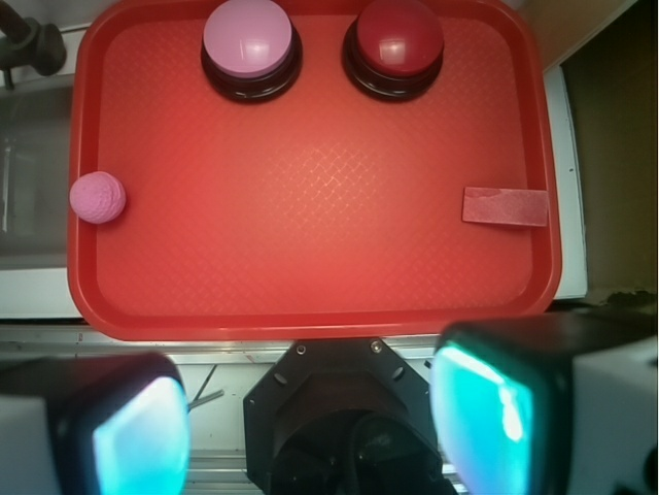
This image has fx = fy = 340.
**Question:** What's the distance from my viewpoint to the spot at pixel x=594, y=195?
Options: 287 millimetres | 419 millimetres | 196 millimetres
**Answer:** 287 millimetres

**Question:** What's the distance from my viewpoint to the spot at pixel x=103, y=209?
Options: 137 millimetres | 266 millimetres
**Answer:** 266 millimetres

**Question:** What's the distance from my viewpoint to the spot at pixel x=308, y=161?
Options: 294 millimetres | 480 millimetres
**Answer:** 294 millimetres

**Question:** What's the distance from my viewpoint to the spot at pixel x=53, y=100?
Options: 99 millimetres | 171 millimetres | 57 millimetres | 298 millimetres
**Answer:** 298 millimetres

**Question:** What's the distance from my viewpoint to the spot at pixel x=406, y=303?
Options: 287 millimetres | 194 millimetres
**Answer:** 287 millimetres

